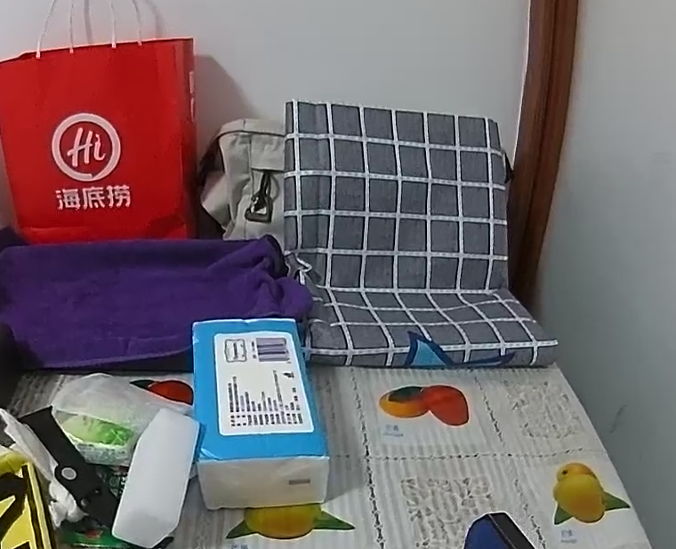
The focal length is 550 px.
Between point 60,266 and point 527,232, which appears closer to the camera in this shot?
point 60,266

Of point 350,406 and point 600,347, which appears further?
point 600,347

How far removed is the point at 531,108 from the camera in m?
0.762

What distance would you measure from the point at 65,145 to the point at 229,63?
0.245 metres

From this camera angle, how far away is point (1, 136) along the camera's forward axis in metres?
0.563

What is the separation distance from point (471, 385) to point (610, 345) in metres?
0.264

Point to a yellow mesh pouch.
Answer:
(9,536)

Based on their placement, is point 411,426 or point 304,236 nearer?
point 411,426

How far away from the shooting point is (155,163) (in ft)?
2.009

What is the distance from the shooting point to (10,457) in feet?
1.007

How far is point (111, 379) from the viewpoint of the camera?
1.453ft

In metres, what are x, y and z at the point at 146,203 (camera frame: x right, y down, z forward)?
(-0.228, -0.090, 0.632)

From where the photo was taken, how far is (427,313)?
58.9 cm

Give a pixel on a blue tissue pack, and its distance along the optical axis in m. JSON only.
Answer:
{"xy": [260, 409], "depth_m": 0.372}

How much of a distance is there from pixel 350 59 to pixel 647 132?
39.7cm

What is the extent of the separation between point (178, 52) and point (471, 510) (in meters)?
0.551

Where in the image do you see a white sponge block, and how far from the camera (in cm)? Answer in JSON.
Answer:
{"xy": [157, 480], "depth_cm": 30.4}

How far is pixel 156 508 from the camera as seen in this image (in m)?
0.290

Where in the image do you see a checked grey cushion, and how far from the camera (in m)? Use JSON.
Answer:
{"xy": [400, 225], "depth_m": 0.626}

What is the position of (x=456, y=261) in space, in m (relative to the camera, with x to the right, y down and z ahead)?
(0.141, -0.018, 0.641)

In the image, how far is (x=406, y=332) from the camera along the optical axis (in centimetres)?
53.0

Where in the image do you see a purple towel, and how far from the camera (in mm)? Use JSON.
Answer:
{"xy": [124, 300], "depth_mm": 573}
